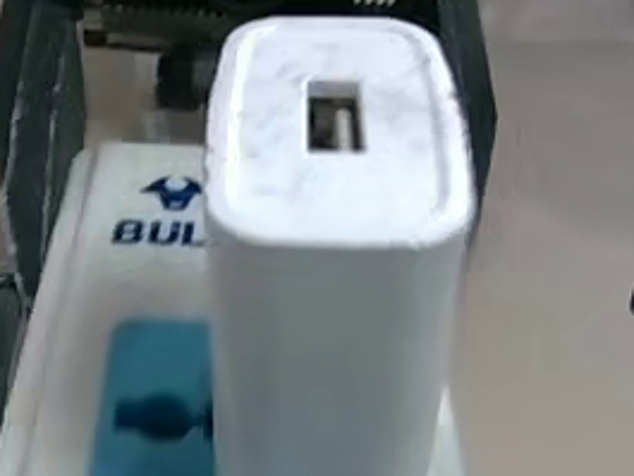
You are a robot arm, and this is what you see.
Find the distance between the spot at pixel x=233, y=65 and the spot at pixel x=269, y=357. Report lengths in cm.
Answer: approx. 3 cm
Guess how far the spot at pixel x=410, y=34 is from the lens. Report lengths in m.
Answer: approx. 0.11 m
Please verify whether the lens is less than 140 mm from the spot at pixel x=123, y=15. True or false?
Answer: false
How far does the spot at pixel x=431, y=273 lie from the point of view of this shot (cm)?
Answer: approx. 9 cm
